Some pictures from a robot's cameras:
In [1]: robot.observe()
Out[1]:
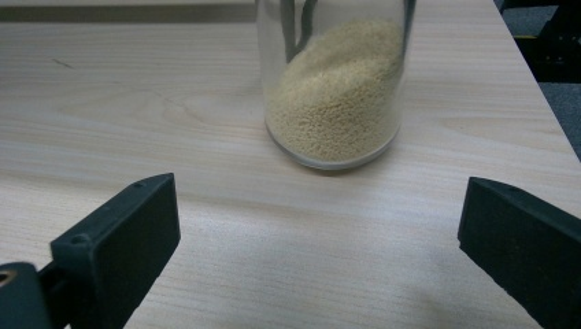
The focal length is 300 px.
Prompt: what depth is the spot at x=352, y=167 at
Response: 0.216 m

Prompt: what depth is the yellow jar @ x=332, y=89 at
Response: 0.172 m

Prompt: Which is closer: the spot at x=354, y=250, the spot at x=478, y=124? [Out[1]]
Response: the spot at x=354, y=250

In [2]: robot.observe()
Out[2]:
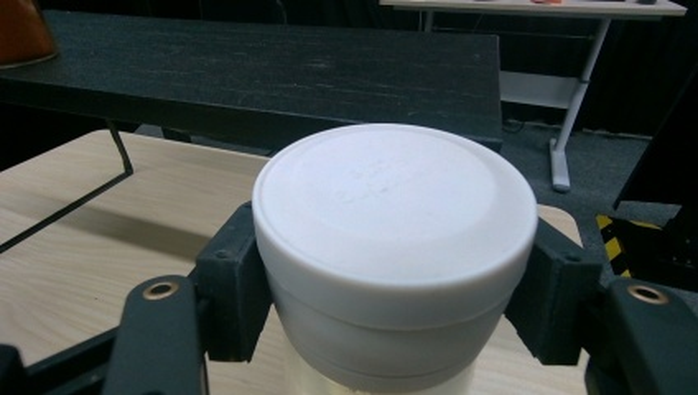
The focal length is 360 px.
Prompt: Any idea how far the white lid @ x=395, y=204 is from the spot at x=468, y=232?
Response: 0.015 m

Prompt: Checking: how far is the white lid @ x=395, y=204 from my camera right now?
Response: 0.071 m

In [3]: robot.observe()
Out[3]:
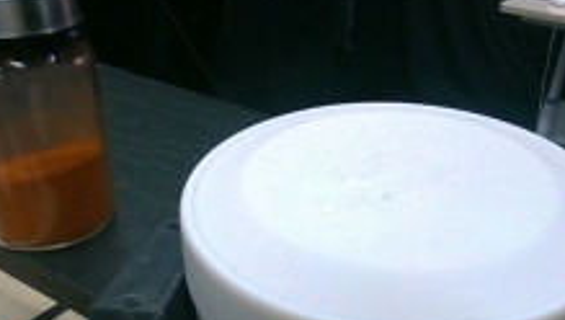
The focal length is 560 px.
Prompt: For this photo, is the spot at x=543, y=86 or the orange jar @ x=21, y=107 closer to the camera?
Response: the orange jar @ x=21, y=107

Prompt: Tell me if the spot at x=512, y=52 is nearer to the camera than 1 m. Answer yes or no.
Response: no

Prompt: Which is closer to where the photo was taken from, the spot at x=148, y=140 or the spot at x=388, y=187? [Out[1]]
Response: the spot at x=388, y=187

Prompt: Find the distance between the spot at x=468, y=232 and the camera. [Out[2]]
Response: 0.065 m

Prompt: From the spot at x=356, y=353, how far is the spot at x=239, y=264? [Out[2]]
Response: 0.028 m

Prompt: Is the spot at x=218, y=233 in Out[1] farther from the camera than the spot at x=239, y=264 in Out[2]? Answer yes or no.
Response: yes

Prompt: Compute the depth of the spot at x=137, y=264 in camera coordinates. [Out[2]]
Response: 0.363 m

